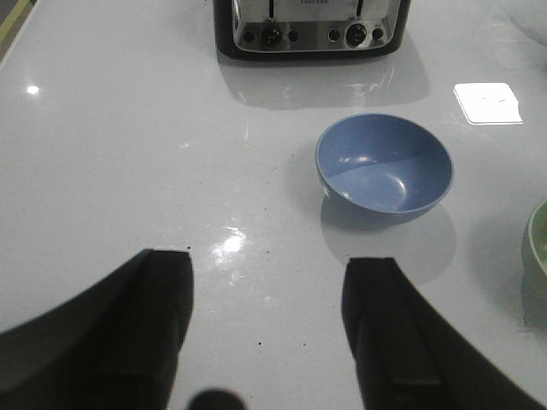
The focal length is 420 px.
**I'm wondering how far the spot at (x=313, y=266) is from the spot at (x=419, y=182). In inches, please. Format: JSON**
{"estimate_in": 5.8}

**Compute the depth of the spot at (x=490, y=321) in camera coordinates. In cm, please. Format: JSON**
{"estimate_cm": 37.1}

